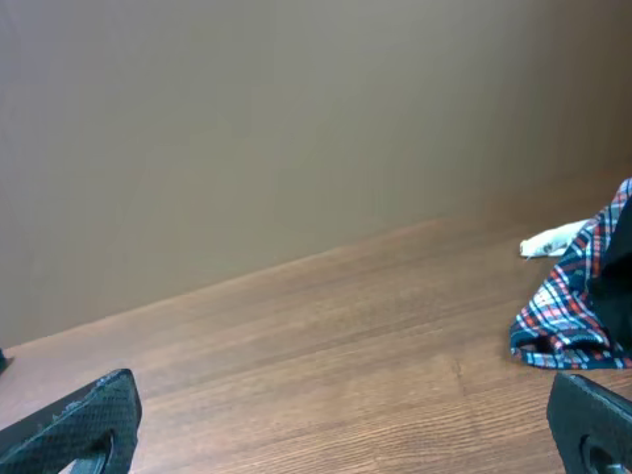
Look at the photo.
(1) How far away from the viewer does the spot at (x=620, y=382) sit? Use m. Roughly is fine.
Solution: 0.28 m.
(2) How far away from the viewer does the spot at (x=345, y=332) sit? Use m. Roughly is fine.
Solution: 0.44 m.
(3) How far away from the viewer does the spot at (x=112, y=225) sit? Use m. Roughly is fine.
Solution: 0.62 m.
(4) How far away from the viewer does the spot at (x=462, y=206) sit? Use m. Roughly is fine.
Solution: 0.61 m.
